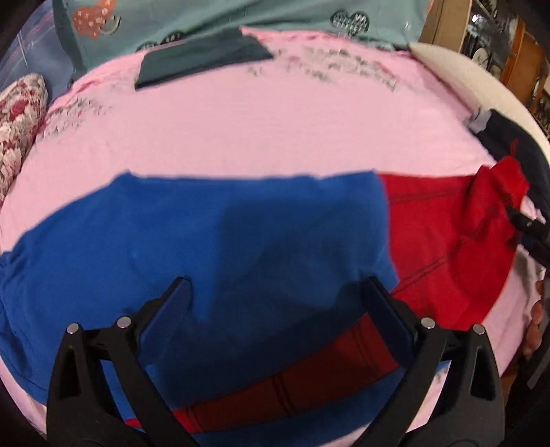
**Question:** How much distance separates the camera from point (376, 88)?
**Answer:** 29.4cm

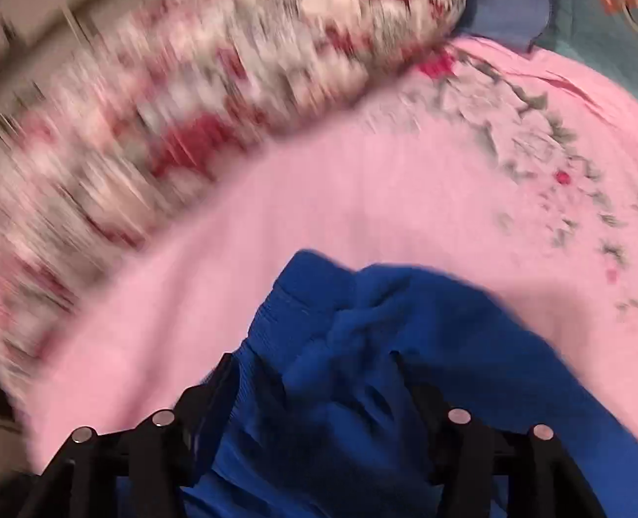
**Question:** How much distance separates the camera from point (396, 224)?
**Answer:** 20.6cm

